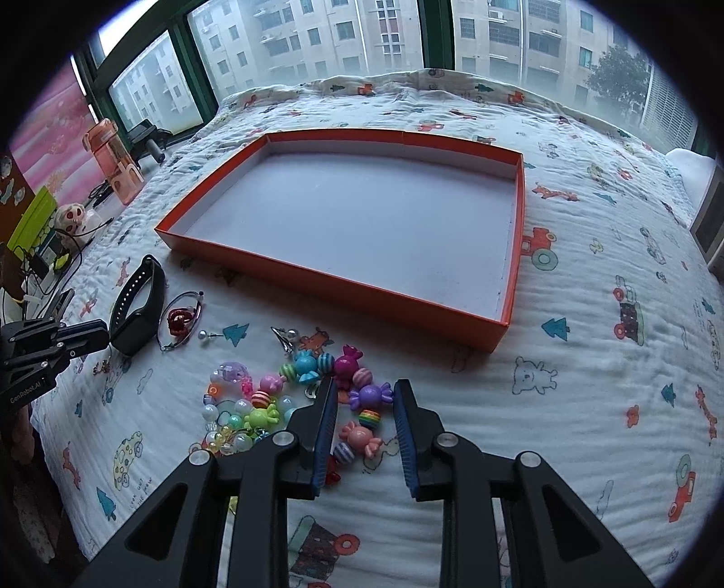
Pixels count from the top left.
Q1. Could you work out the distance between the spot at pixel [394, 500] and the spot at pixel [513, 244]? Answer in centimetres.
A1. Roughly 15.6 cm in a straight line.

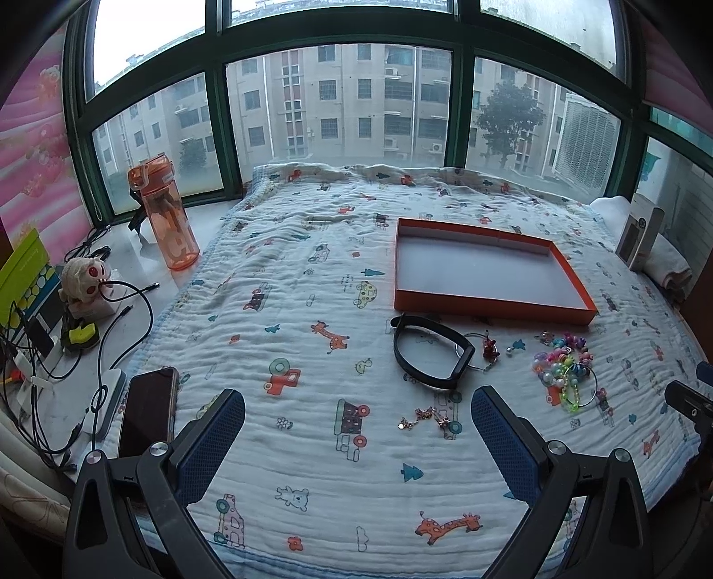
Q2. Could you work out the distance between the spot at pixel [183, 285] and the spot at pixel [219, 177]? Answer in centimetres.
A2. Roughly 45.1 cm in a straight line.

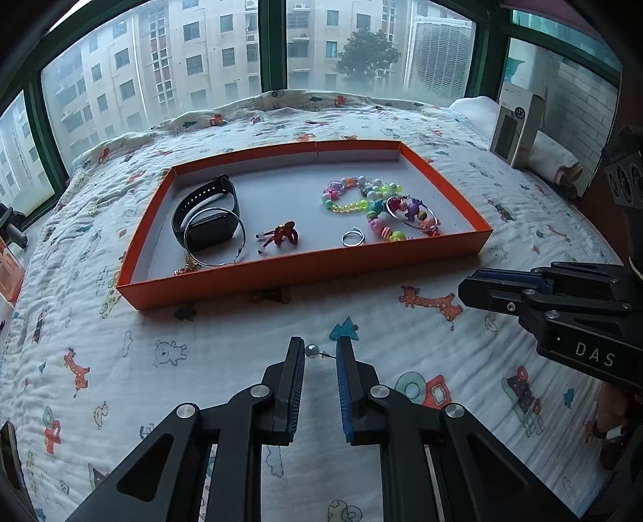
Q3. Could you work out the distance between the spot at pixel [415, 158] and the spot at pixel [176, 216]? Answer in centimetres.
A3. Roughly 27.6 cm in a straight line.

